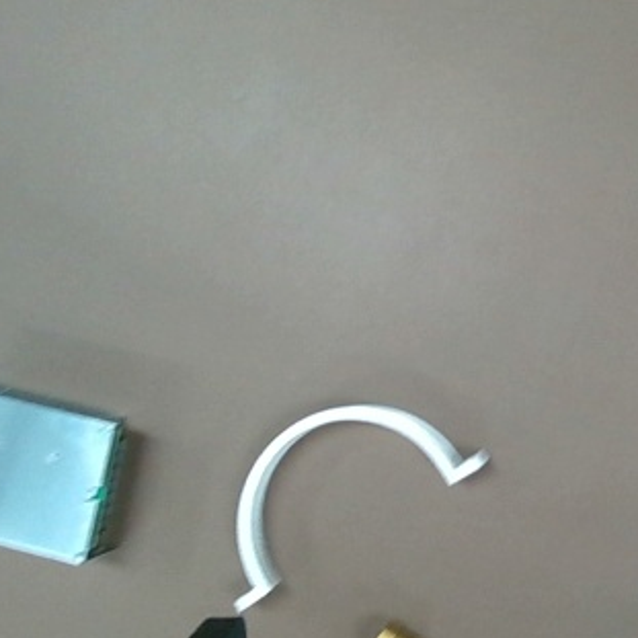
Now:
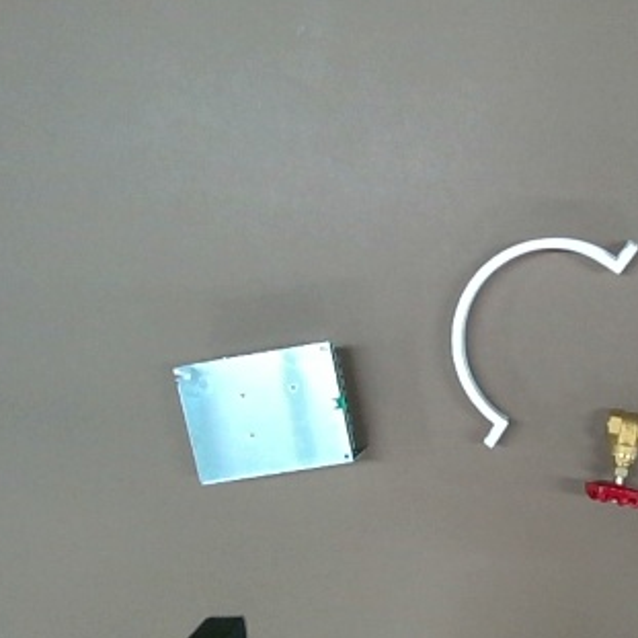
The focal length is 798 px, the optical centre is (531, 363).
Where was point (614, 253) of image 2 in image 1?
[459, 458]
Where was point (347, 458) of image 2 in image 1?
[78, 557]
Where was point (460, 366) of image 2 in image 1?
[246, 508]
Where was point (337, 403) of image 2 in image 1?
[94, 493]
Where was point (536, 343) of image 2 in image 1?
[341, 516]
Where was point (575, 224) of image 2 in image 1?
[432, 410]
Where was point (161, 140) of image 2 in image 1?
[46, 140]
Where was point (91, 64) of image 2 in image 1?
[11, 35]
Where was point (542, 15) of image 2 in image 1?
[487, 185]
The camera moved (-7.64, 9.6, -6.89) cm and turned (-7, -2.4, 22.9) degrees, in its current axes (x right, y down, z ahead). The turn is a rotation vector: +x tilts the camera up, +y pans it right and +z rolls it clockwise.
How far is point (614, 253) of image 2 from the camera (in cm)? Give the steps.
In image 1: (459, 458)
Lens distortion: small
Without the rotation = (459, 458) rotated by (7, 2.4, -22.9) degrees = (515, 376)
Shift in y = 376 − 253 = 123 px
Pixels from centre = 376 − 363 = 13 px
Depth = (focal length × move down − pixels from centre × move ahead) ÷ shift = (798 × 9.6 − 13 × (-6.89)) ÷ 123 = (7660.8 − (-89.57)) ÷ 123 = 7750.37 ÷ 123 = 63.0 cm
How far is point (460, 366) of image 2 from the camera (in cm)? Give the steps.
In image 1: (246, 508)
Lens distortion: small
Without the rotation = (246, 508) rotated by (7, 2.4, -22.9) degrees = (345, 499)
Shift in y = 499 − 366 = 133 px
Pixels from centre = 499 − 363 = 136 px
Depth = (focal length × move down − pixels from centre × move ahead) ÷ shift = (798 × 9.6 − 136 × (-6.89)) ÷ 133 = (7660.8 − (-937.04)) ÷ 133 = 8597.84 ÷ 133 = 64.6 cm
